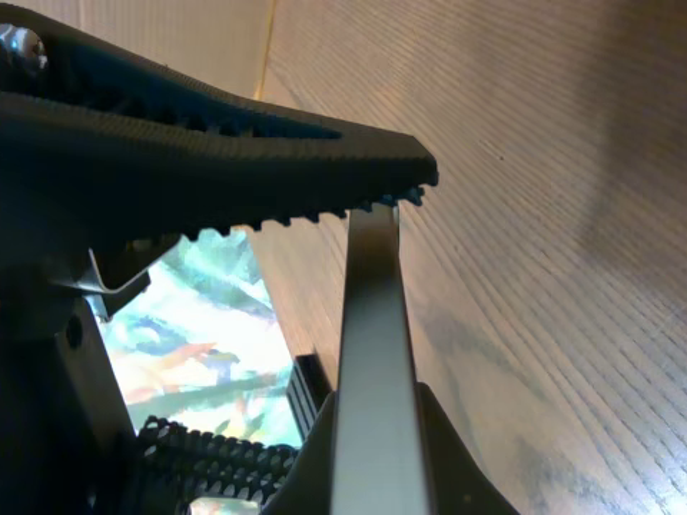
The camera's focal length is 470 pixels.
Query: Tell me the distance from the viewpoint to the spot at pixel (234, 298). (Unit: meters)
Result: 0.899 m
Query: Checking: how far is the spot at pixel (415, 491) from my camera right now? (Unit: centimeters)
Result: 6.2 cm
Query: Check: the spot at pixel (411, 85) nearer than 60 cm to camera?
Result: yes
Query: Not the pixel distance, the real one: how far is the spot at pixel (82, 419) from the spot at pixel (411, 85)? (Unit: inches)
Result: 10.9 in
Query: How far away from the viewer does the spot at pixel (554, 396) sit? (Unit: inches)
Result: 8.2 in
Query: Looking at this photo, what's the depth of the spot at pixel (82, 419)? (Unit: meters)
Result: 0.116 m
